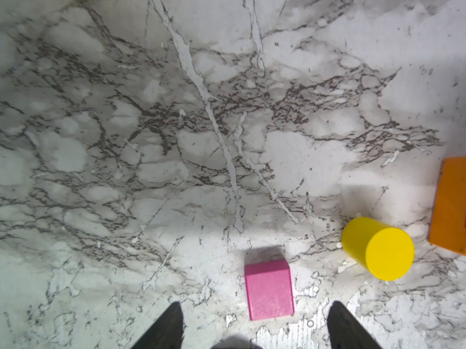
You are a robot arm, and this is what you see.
If this photo were turned upside down, would the yellow cylinder at (379,245) show up to the right or left of the magenta-pink cube at (267,276)?
=> left
In a horizontally flipped copy of this photo, which side would the yellow cylinder at (379,245) be on compared with the magenta-pink cube at (267,276), left or right?
=> left
